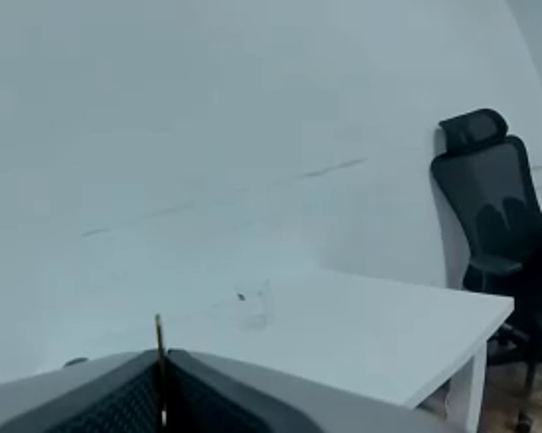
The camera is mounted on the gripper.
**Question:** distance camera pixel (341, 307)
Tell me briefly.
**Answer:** The camera sees pixel (341, 307) at a depth of 710 mm.

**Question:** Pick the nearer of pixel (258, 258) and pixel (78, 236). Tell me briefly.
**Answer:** Depth-wise, of pixel (258, 258) and pixel (78, 236), the nearer is pixel (78, 236).

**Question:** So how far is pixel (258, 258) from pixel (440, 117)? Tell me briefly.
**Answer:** The segment joining pixel (258, 258) and pixel (440, 117) has a length of 1193 mm.

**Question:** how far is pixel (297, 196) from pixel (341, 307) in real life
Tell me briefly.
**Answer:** From pixel (341, 307) to pixel (297, 196) it is 427 mm.

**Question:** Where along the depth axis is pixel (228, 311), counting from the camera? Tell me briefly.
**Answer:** The distance between the lens and pixel (228, 311) is 818 mm.

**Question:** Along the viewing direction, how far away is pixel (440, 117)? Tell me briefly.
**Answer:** Pixel (440, 117) lies at roughly 1455 mm from the camera.

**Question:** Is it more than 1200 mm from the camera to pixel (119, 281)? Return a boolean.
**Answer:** false

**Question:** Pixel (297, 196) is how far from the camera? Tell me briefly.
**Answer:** Looking through the camera, pixel (297, 196) is about 1027 mm away.

